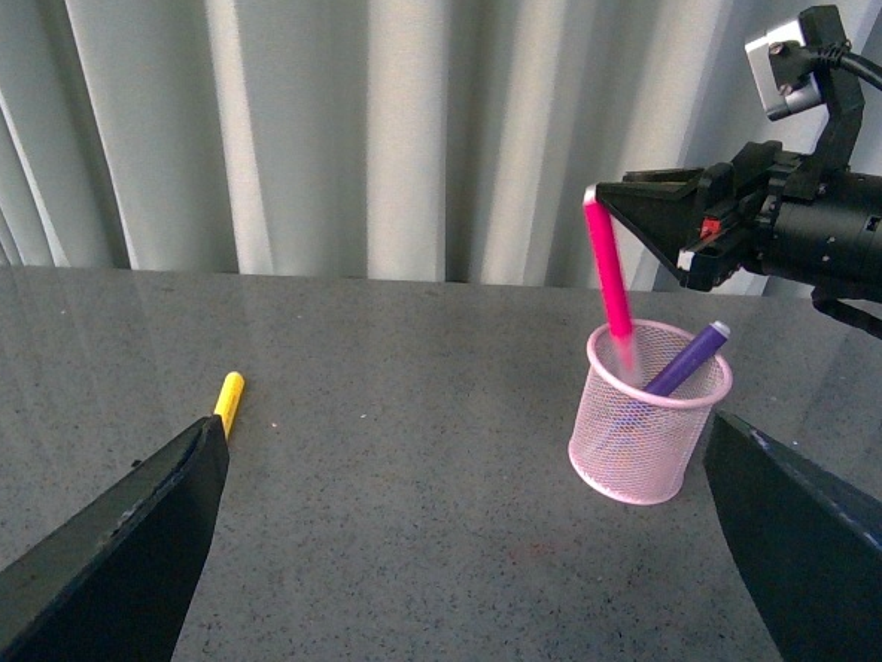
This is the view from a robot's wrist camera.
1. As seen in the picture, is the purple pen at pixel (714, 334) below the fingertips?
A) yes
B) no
B
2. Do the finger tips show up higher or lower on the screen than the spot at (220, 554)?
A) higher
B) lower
A
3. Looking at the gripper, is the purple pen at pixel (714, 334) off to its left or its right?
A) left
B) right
B
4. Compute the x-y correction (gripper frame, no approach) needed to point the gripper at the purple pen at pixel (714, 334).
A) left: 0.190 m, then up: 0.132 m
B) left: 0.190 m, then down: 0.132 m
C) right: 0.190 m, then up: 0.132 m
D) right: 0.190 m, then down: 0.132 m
D
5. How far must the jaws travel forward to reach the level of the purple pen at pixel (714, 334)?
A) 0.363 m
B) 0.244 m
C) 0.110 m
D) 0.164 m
B
